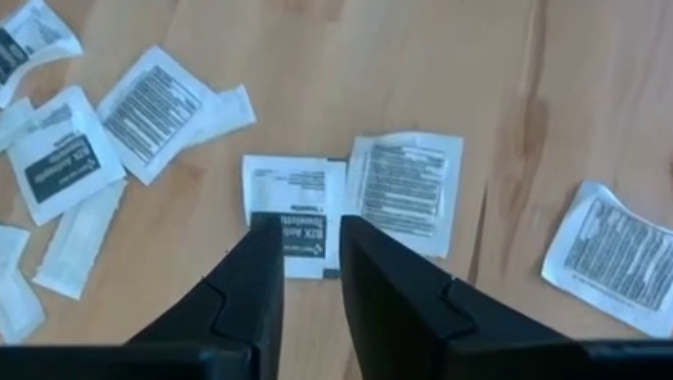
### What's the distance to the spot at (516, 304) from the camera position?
235 mm

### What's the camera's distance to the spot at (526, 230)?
241 mm

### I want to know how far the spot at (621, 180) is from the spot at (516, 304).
78 mm

